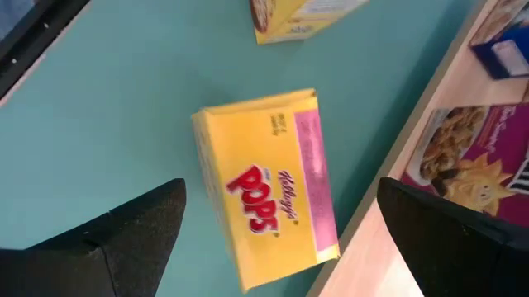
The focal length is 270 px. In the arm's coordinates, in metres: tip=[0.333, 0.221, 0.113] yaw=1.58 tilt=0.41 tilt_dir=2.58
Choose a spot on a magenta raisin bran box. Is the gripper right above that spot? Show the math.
Magenta raisin bran box: at (469, 165)
Where the gripper would land: (290, 195)
Gap right in the image ~ 0.127 m
Gap up in the image ~ 0.009 m
Image right, in the arm's axes = (cos(yaw), sin(yaw)) = (cos(1.58), sin(1.58)) = (-0.009, 1.000)
Image up, in the arm's axes = (-sin(yaw), cos(yaw)) = (-1.000, -0.009)
Move = gap right * image right + gap up * image up = 0.127 * (-0.009, 1.000) + 0.009 * (-1.000, -0.009) = (-0.010, 0.127) m
Goal = tip + move = (0.333, 0.221) + (-0.010, 0.127) = (0.323, 0.348) m
Length of the move = sqrt((-0.010)**2 + 0.127**2) = 0.127 m
Lined up (within 0.02 m)? 0.127 >= 0.02, so no
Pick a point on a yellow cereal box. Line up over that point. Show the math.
Yellow cereal box: at (259, 139)
Where the gripper would land: (290, 195)
Gap right in the image ~ -0.017 m
Gap up in the image ~ 0.022 m
Image right, in the arm's axes = (cos(yaw), sin(yaw)) = (cos(1.58), sin(1.58)) = (-0.009, 1.000)
Image up, in the arm's axes = (-sin(yaw), cos(yaw)) = (-1.000, -0.009)
Move = gap right * image right + gap up * image up = -0.017 * (-0.009, 1.000) + 0.022 * (-1.000, -0.009) = (-0.022, -0.017) m
Goal = tip + move = (0.333, 0.221) + (-0.022, -0.017) = (0.311, 0.204) m
Length of the move = sqrt((-0.022)**2 + (-0.017)**2) = 0.028 m
Lined up before moving (within 0.02 m)? 0.028 >= 0.02, so no
